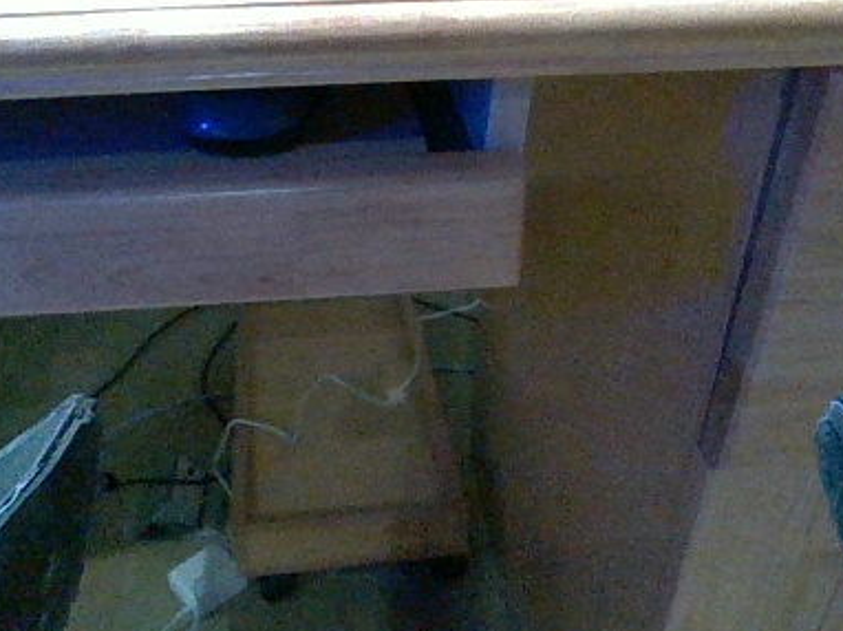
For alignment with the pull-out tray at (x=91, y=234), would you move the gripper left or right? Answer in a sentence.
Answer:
Measured against the claw, the pull-out tray at (x=91, y=234) lies left.
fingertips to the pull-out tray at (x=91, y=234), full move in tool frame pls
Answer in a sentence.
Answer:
The hand-frame displacement from the fingertips to the pull-out tray at (x=91, y=234) is 0.102 m to the left, 0.073 m down and 0.170 m forward.
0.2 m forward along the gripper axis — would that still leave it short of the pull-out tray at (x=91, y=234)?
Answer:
No.
